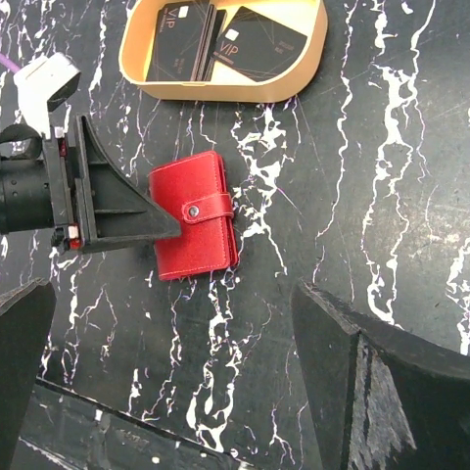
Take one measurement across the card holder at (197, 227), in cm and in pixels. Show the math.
Physical span ≈ 10.4 cm
Opposite edges: (185, 158), (198, 273)
Span in pixels = √((198 − 185)² + (273 − 158)²) = 116 px
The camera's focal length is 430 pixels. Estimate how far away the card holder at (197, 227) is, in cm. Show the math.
Distance from the camera = focal length × physical span / span in pixels = 430 × 10.4 / 116 = 38.6 cm
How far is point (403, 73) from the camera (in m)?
0.32
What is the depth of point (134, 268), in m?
0.42
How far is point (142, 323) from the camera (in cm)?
41.0
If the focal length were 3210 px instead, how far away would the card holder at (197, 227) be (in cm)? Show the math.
Distance from the camera = focal length × physical span / span in pixels = 3210 × 10.4 / 116 = 287.8 cm
